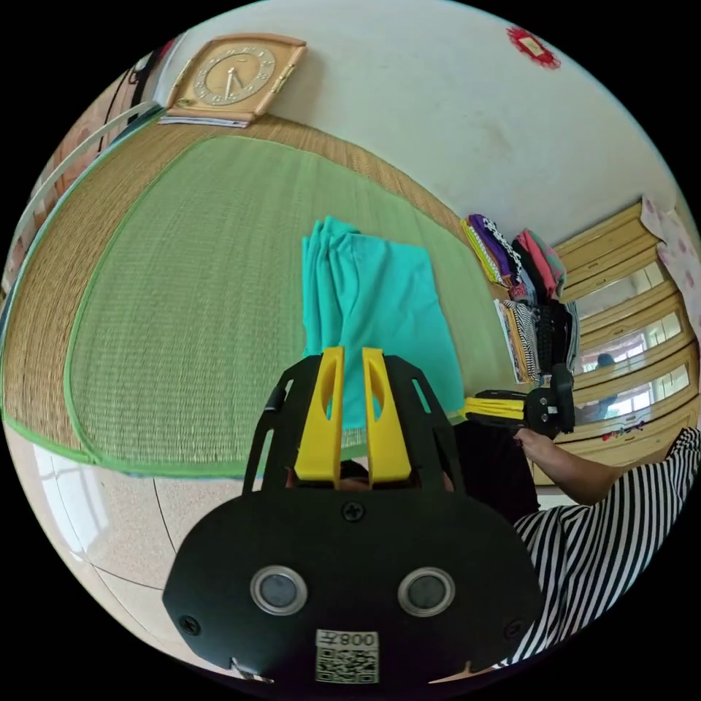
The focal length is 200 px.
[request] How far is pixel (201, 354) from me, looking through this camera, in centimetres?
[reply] 21.1 cm
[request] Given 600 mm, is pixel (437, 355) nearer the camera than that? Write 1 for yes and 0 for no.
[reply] 1
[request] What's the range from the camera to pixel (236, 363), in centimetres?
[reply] 23.2 cm
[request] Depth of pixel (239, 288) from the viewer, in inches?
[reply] 10.2 in
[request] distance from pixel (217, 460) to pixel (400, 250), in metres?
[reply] 0.546 m
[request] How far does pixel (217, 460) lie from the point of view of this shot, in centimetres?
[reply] 18.6 cm
